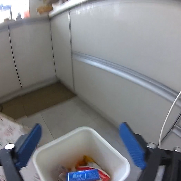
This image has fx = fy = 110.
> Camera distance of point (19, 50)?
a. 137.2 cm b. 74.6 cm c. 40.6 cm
b. 74.6 cm
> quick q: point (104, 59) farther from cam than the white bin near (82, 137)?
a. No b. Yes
b. Yes
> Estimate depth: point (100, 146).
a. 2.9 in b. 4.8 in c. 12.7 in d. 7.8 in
c. 12.7 in
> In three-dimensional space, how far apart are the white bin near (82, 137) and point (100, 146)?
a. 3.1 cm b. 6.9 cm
b. 6.9 cm
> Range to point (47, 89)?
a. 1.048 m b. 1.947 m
a. 1.048 m
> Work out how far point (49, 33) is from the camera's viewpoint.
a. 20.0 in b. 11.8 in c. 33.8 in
c. 33.8 in
